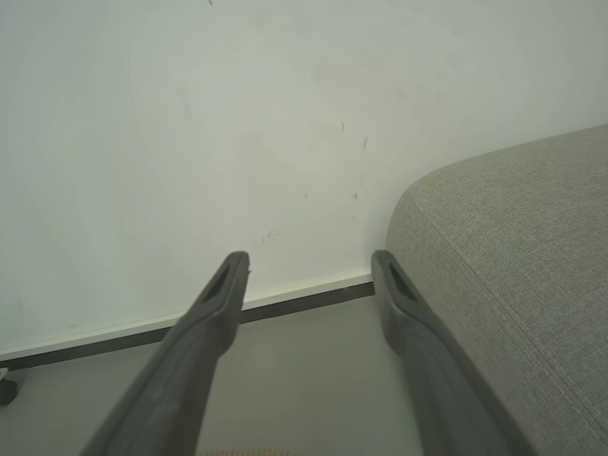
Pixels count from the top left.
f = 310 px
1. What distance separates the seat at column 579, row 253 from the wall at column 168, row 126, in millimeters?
Approximately 548 mm
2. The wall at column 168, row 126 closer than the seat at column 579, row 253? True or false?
False
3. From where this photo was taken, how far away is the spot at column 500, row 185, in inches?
Approximately 12 in
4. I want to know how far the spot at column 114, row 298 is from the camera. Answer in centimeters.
Approximately 67 cm
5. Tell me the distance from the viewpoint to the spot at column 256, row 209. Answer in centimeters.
Approximately 58 cm
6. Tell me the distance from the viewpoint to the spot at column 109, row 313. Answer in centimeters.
Approximately 68 cm
